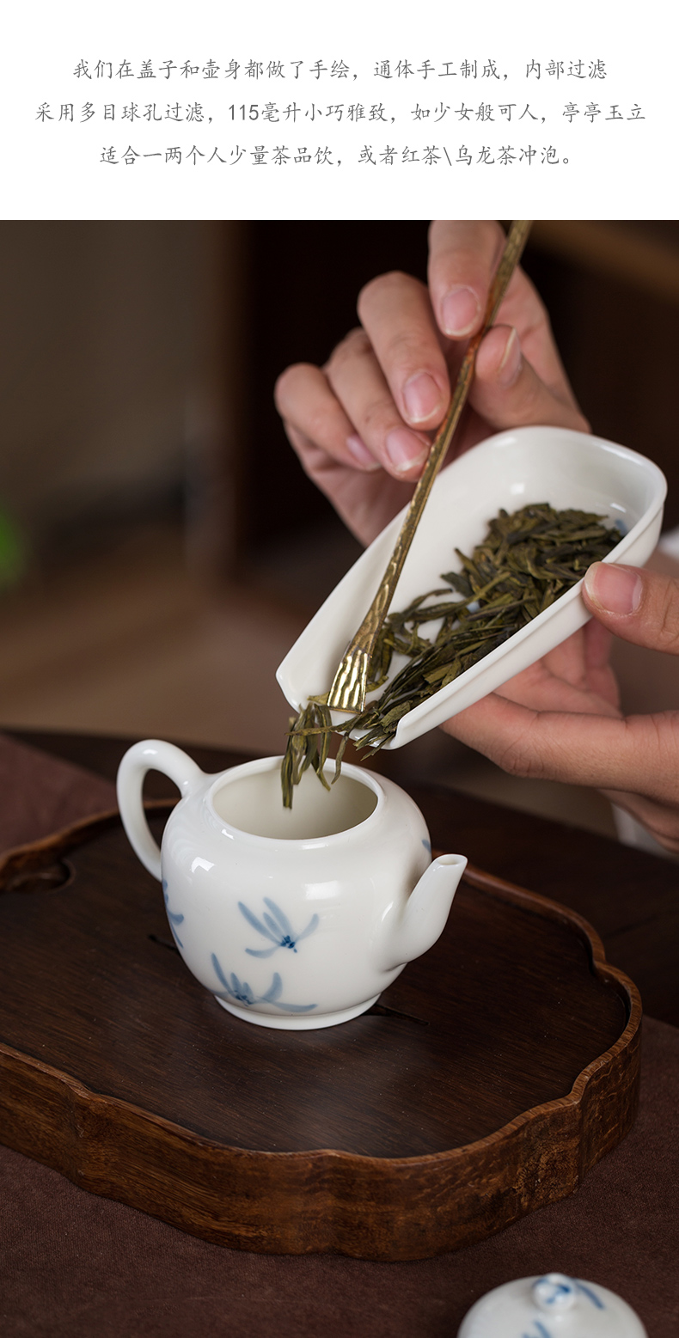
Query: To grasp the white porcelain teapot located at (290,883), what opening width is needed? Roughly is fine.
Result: 81 millimeters.
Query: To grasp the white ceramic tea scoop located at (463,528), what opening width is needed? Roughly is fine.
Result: 60 millimeters.
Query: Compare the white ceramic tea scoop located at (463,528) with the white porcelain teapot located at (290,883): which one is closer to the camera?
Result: The white porcelain teapot.
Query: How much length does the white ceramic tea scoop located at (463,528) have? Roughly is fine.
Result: 126 millimeters.
